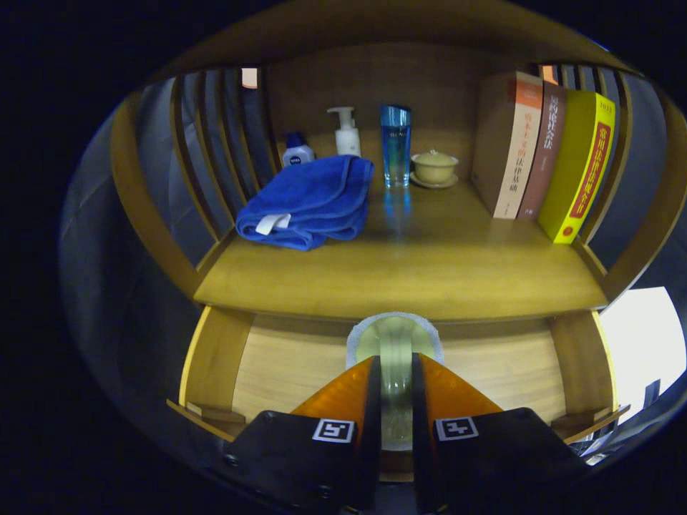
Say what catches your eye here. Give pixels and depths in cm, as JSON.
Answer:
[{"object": "bench", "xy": [402, 276], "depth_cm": 24.6}, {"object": "open drawer", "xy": [287, 364], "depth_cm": 31.4}]

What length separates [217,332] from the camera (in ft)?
0.956

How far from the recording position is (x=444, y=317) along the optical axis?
19.7 cm

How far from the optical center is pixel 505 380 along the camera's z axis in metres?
0.219

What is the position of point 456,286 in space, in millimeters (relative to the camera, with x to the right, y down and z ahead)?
(116, 34, 221)

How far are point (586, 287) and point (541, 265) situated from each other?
0.076 m

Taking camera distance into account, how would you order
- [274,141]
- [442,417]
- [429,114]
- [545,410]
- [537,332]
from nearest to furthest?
[442,417] → [545,410] → [537,332] → [429,114] → [274,141]

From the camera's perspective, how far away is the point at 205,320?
273mm

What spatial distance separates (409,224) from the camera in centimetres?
31.8

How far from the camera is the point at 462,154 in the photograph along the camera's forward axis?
38.5 centimetres

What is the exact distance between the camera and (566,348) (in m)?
0.193

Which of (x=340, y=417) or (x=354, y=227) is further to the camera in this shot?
(x=354, y=227)

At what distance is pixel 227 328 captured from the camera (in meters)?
0.317

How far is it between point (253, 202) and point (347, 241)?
6.25 inches

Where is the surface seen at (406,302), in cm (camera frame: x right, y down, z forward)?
(6.0, 5.1, 21.9)

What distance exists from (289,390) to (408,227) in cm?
32.0

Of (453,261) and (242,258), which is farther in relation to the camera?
(242,258)

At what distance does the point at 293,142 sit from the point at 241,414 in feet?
1.793
